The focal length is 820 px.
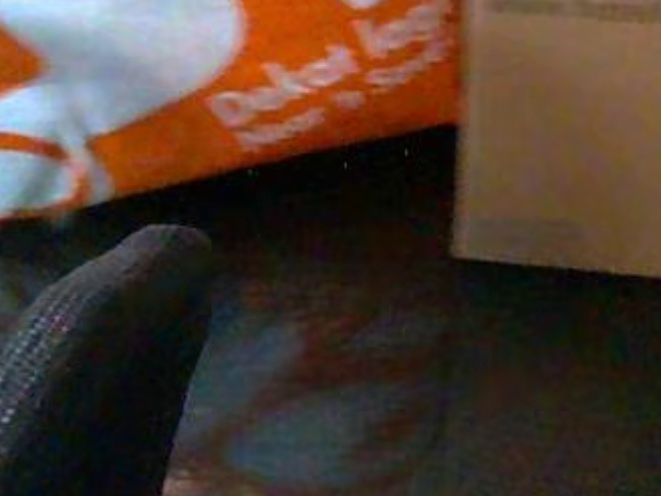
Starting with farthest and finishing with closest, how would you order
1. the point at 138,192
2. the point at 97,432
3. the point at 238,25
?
1. the point at 138,192
2. the point at 238,25
3. the point at 97,432

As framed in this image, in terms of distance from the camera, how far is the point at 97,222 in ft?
1.154

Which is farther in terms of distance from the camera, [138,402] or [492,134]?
[492,134]

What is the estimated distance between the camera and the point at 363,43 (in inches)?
11.60

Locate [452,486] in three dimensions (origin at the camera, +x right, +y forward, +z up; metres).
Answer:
(0.039, 0.263, -0.075)

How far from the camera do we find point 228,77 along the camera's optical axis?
300 millimetres

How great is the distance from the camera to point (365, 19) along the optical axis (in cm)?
28.8

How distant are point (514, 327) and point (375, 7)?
12.7cm

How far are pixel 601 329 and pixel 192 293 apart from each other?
23.0 cm

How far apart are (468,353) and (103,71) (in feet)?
0.540

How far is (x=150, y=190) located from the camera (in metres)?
0.359

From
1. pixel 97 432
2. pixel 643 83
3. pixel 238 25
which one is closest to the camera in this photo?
pixel 97 432

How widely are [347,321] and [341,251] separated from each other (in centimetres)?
3.4

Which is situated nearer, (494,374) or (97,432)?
(97,432)

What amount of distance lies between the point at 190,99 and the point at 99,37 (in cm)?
3.9

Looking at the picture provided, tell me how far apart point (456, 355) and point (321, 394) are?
49 mm

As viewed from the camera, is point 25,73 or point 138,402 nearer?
point 138,402

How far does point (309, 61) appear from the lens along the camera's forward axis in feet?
0.976

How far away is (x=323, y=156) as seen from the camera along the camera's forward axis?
0.363 m

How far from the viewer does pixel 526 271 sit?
0.312 m

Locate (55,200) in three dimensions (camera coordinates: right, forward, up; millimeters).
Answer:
(-110, 338, 20)

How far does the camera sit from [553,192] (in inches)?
10.89

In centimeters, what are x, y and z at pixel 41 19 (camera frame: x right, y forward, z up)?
(-9.8, 28.1, 7.8)
